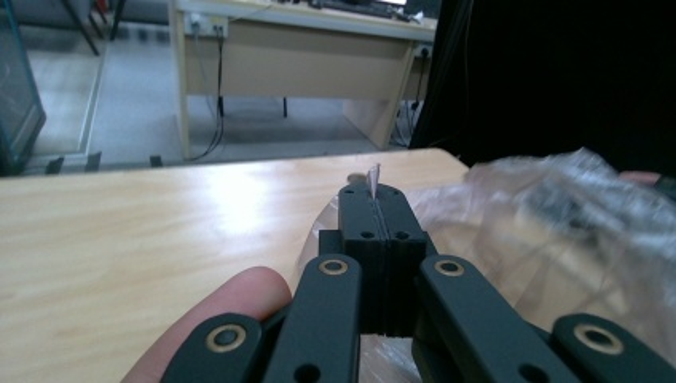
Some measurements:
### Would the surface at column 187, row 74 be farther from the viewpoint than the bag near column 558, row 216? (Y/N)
Y

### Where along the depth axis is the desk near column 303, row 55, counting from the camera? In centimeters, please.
162.2 centimeters

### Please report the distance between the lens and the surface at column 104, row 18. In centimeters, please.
290.3 centimeters

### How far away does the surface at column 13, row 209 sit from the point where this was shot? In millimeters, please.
380 millimeters

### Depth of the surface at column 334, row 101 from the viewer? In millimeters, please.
2688 millimeters

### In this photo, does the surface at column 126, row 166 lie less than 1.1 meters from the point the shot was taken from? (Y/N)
N

